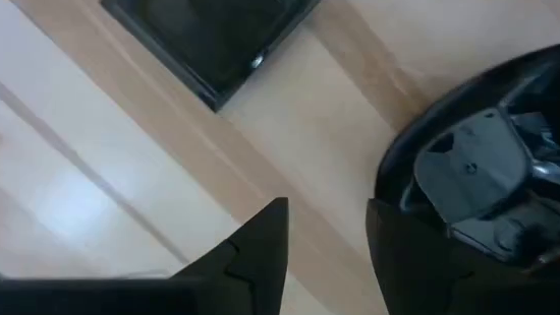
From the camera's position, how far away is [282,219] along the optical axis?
0.291ft

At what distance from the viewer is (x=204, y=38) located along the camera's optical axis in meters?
0.14

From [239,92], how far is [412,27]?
8.1cm

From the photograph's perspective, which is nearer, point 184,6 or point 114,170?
point 184,6

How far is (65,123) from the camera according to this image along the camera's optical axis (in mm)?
180

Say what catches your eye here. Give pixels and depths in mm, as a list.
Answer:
- rounded plate [500, 175]: 121 mm

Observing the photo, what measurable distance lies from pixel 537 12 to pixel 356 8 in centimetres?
7.0

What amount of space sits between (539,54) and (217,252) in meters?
0.13

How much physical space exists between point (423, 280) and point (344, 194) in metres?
0.10

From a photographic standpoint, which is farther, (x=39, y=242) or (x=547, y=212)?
(x=39, y=242)

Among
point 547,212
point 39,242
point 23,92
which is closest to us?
point 547,212

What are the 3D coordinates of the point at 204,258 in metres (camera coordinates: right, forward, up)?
(-0.015, 0.067, -0.020)

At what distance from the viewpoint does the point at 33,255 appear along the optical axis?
218 millimetres

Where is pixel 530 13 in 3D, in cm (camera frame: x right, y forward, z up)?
(9.9, 12.4, 5.7)

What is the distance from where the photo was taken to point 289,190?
16.9 cm

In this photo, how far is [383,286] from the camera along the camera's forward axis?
0.09 meters

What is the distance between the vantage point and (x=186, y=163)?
174 millimetres

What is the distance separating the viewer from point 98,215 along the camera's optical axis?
0.20 m
